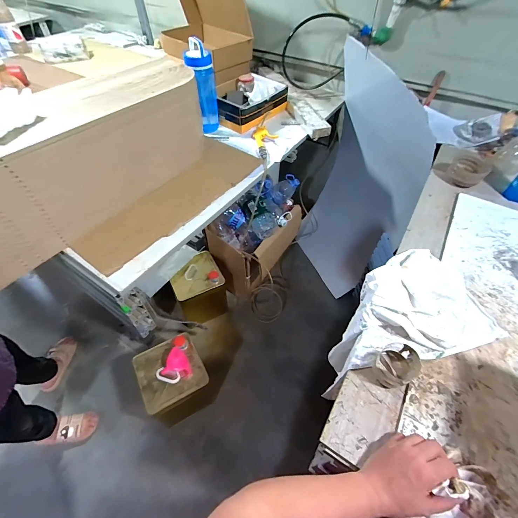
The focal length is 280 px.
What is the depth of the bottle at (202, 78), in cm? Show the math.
Edge pixels: (191, 36), (217, 130)
Real span ≈ 35.7 cm
Span in the image = √((217 - 191)² + (130 - 36)²) = 98 px
Distance from the camera = focal length × real span / span in the image = 280 × 35.7 / 98 = 102.0 cm
